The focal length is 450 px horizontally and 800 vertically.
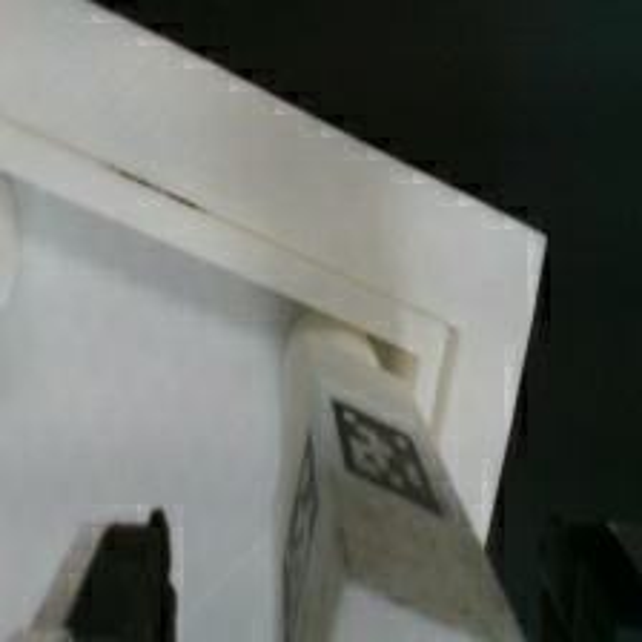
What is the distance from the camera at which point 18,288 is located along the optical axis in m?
0.139

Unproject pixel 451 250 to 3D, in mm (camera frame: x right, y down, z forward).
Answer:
(35, -10, 125)

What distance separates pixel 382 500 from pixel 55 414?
11.6cm

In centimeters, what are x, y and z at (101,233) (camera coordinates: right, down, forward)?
(-6.9, -1.4, 13.9)

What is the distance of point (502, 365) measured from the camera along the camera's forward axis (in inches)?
5.18

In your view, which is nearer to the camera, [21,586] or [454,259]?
[454,259]

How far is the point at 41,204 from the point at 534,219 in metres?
0.157

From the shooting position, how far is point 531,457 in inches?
6.58

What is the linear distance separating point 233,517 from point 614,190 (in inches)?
5.74

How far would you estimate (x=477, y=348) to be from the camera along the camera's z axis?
5.11 inches

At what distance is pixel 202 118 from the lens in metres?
0.114

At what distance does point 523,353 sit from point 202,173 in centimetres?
9.4

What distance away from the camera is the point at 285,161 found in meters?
0.117

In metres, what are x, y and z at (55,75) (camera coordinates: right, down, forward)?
(-0.066, -0.033, 0.110)

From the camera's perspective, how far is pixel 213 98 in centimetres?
11.3

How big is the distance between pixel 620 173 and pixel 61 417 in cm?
19.1

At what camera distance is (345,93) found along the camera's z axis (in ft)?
0.467

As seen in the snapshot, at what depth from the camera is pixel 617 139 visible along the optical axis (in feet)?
0.506

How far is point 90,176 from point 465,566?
0.100 metres

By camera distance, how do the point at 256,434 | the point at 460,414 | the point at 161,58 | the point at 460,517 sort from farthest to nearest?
the point at 256,434 > the point at 460,414 > the point at 161,58 > the point at 460,517

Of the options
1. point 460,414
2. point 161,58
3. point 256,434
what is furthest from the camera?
point 256,434

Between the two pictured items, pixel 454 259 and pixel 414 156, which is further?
pixel 414 156
